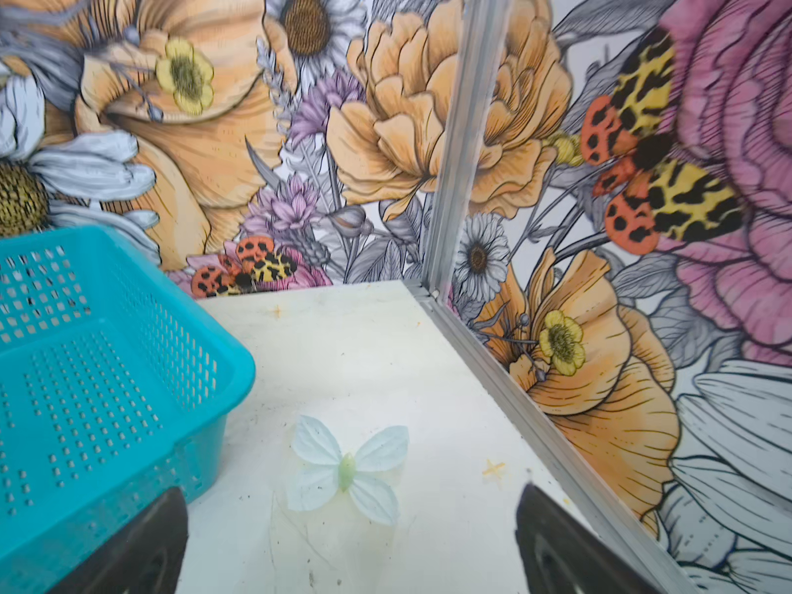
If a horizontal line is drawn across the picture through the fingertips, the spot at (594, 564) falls below it.
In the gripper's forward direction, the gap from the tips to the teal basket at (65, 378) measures 0.210 m.
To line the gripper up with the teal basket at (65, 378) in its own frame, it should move 0.295 m to the left and 0.121 m down.
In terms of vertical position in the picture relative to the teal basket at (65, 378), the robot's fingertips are further down.
